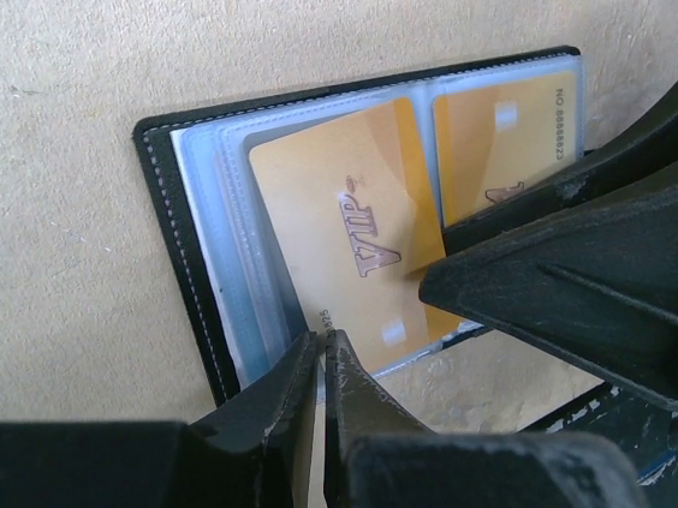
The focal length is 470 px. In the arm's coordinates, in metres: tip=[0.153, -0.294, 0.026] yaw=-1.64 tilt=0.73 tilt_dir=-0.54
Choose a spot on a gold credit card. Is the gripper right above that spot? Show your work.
Gold credit card: pixel (505, 135)
Going straight down, the gripper lands at: (306, 325)
Gap right in the image ~ 0.072 m
Gap up in the image ~ 0.065 m
Image right, in the arm's axes = (cos(yaw), sin(yaw)) = (cos(-1.64), sin(-1.64)) = (-0.069, -0.998)
Image up, in the arm's axes = (-sin(yaw), cos(yaw)) = (0.998, -0.069)
Move = gap right * image right + gap up * image up = 0.072 * (-0.069, -0.998) + 0.065 * (0.998, -0.069) = (0.060, -0.076) m
Target = tip + move = (0.153, -0.294) + (0.060, -0.076) = (0.213, -0.370) m
Distance to move = sqrt(0.060**2 + (-0.076)**2) = 0.097 m
Lined up (within 0.02 m)? 0.097 >= 0.02, so no
